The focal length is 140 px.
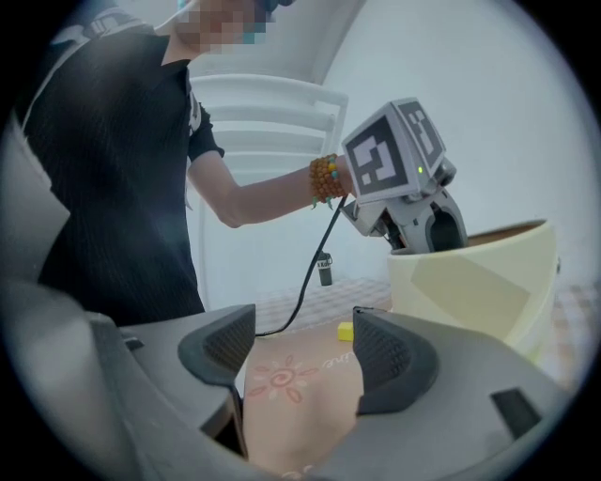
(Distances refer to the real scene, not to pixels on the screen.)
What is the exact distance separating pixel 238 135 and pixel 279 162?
391 millimetres

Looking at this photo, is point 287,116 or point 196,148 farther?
point 287,116

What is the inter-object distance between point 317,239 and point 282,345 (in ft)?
2.744

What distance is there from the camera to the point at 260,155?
1.049 metres

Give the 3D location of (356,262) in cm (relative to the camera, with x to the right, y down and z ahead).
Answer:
(33.9, 15.4, 84.3)

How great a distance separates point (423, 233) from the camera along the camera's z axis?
12.3 centimetres

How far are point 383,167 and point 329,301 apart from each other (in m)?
0.544

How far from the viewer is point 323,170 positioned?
186 mm

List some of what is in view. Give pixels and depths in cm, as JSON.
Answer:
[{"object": "yellow block", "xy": [346, 331], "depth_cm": 26.9}]

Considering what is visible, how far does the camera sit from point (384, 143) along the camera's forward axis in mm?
100

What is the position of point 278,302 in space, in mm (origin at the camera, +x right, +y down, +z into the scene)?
(-110, 302, 628)

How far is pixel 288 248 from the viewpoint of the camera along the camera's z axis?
1.005 m

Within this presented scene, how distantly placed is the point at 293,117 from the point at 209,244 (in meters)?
1.063

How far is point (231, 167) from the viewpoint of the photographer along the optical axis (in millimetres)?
975

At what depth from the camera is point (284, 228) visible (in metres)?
1.017

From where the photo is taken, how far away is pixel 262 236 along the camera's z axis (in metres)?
0.971

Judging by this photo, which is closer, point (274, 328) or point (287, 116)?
point (274, 328)
